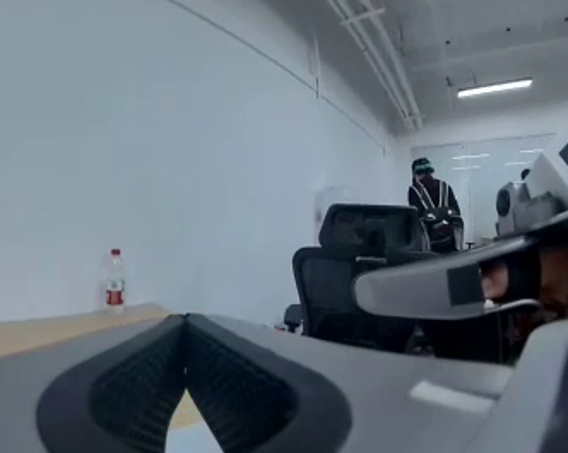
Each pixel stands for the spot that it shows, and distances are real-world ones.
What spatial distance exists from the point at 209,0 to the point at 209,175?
104.8 centimetres

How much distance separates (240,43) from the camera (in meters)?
1.35

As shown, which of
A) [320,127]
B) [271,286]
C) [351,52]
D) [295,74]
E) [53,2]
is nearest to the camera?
[53,2]

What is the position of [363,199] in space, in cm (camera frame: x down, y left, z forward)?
(-33.2, -101.9, 343.6)

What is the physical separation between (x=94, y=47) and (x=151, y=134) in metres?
0.42

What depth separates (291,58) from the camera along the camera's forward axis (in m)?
1.89

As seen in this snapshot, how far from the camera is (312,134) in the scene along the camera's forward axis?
2.14 meters

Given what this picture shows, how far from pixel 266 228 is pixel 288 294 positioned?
0.57 m

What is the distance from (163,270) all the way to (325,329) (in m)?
0.70

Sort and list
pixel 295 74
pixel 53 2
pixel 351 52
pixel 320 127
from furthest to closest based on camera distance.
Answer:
pixel 351 52 > pixel 320 127 > pixel 295 74 > pixel 53 2

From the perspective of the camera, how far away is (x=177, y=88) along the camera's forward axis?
0.97 metres

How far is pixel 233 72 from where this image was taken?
1.30 m

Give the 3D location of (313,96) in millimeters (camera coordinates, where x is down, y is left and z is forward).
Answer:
(-1132, -319, 2206)

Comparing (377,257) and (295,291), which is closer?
(377,257)

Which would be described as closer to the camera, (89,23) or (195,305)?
(89,23)

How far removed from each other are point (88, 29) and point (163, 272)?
1.03 meters

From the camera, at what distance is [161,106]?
0.92m

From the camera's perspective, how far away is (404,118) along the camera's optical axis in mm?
4844

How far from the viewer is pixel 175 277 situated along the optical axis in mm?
1038

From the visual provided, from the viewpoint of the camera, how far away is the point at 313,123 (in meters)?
2.18

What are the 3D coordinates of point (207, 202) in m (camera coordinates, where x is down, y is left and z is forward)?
(-0.110, 0.351, 1.176)

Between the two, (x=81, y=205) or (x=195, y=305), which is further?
(x=195, y=305)

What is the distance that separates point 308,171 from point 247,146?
0.77 m
